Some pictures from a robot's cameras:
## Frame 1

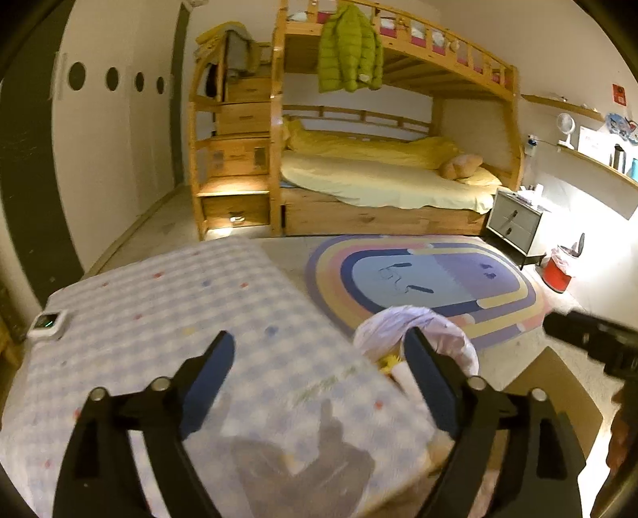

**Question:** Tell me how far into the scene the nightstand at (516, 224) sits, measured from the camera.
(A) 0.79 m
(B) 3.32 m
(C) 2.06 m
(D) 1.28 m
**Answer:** D

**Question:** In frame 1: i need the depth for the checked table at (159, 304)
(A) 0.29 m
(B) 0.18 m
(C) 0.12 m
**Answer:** A

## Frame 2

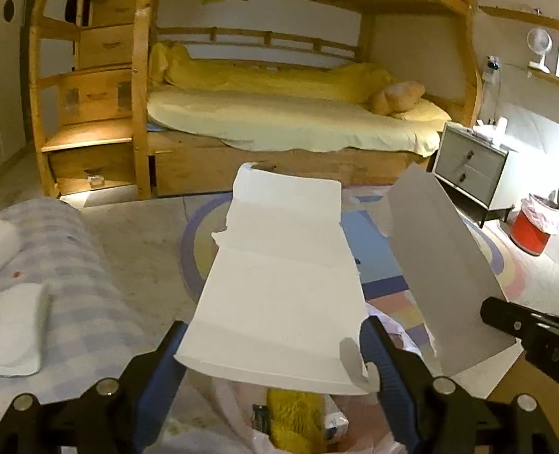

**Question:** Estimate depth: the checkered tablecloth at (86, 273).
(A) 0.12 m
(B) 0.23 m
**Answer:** B

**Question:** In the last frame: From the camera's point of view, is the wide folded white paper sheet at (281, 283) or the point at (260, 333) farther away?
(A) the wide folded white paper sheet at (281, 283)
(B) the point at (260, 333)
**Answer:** A

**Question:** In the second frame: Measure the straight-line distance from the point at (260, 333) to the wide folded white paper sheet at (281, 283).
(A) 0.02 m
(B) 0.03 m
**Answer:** B

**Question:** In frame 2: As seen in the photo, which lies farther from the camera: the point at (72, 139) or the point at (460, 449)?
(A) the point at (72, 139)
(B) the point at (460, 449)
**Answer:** A

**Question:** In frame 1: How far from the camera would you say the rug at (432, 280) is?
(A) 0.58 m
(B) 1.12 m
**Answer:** B

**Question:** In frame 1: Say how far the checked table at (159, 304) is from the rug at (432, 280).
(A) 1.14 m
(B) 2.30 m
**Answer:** A

